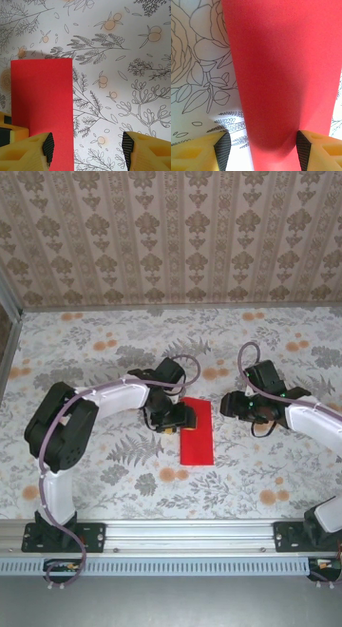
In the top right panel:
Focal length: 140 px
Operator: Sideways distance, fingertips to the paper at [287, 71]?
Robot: That's 1.5 cm to the right.
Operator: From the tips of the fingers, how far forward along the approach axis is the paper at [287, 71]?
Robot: 0.9 cm or so.
